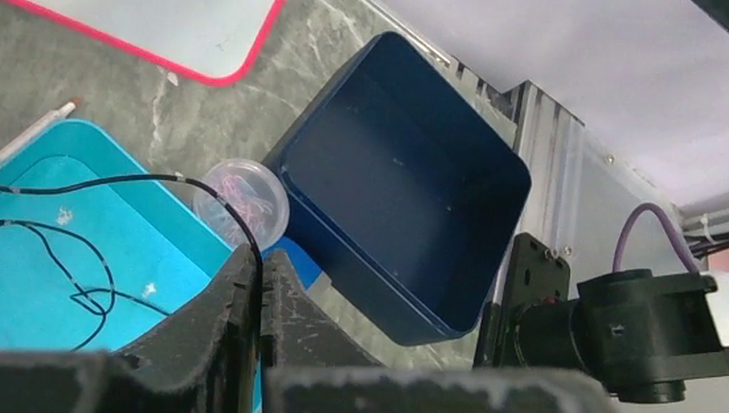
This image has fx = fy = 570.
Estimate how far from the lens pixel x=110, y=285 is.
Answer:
About 32.5 centimeters.
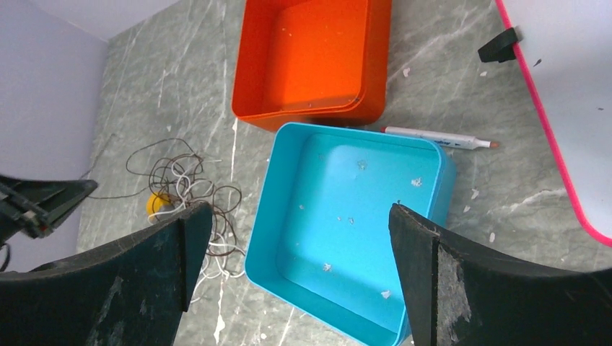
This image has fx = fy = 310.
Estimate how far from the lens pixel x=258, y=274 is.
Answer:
About 35.6 centimeters.
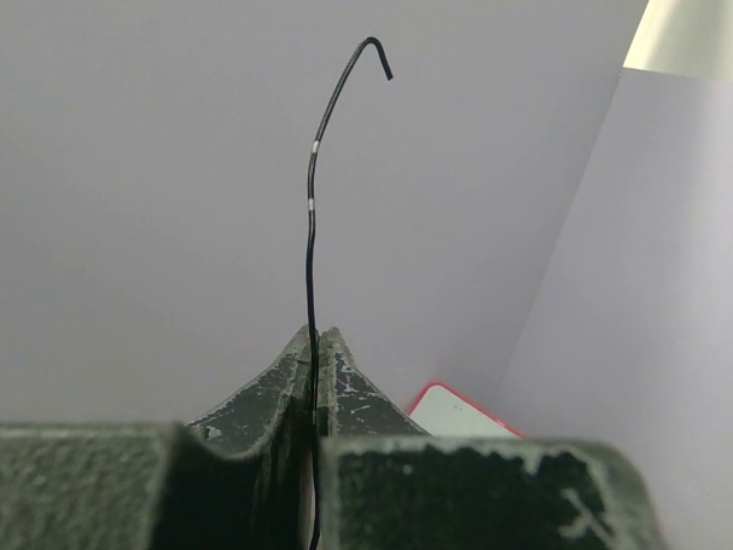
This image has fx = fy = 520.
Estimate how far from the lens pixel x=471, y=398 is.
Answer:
About 105.9 centimeters.
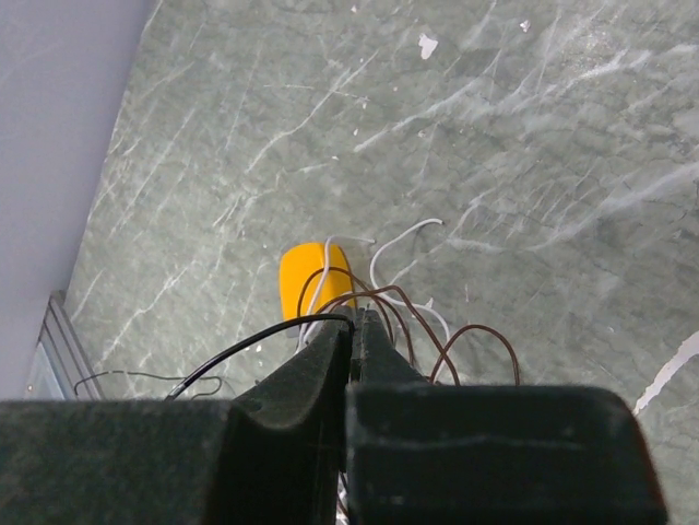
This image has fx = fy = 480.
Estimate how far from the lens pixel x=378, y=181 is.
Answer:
About 26.7 centimeters.
